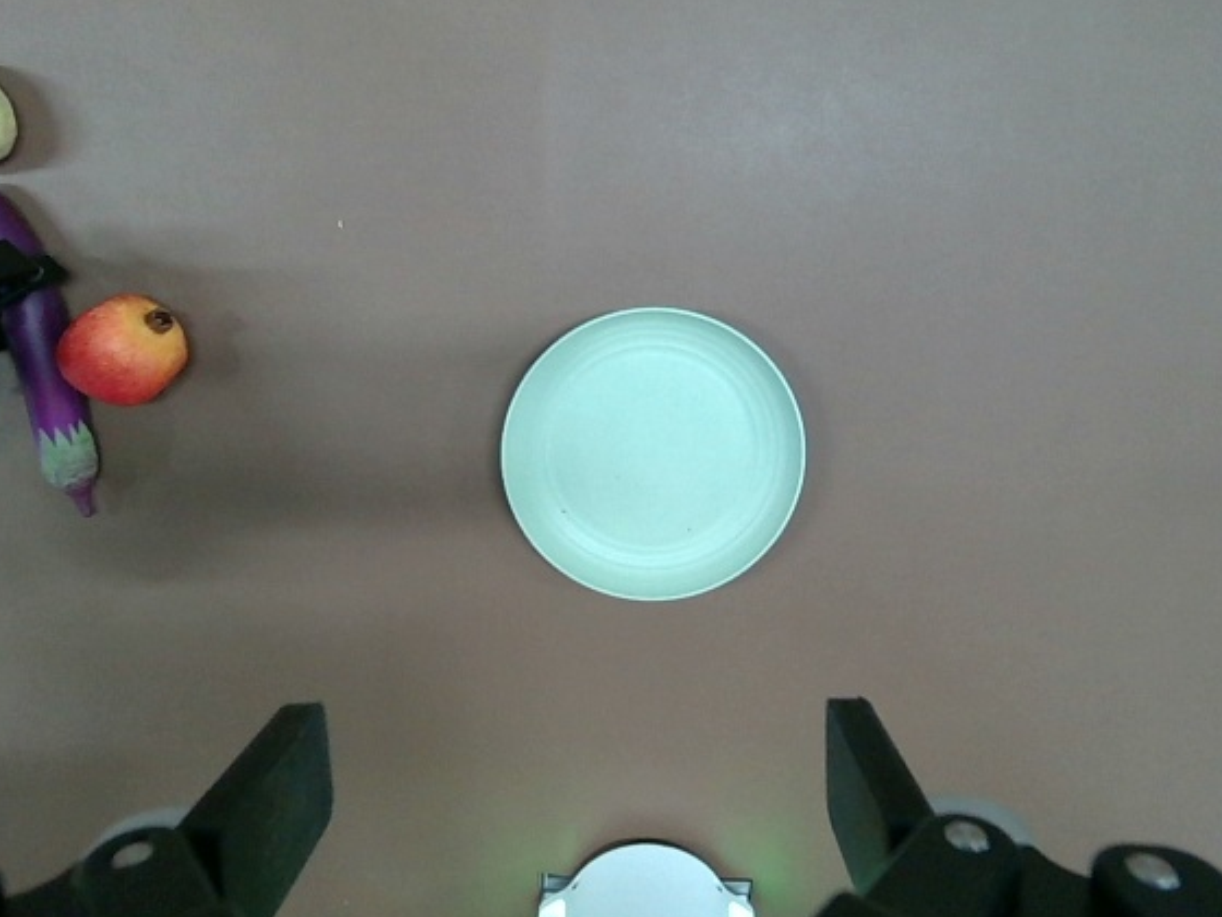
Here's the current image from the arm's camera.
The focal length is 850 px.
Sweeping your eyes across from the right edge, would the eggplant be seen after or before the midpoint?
After
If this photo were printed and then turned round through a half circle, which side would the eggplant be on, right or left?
Right
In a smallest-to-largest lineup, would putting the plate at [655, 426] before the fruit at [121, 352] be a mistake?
Yes
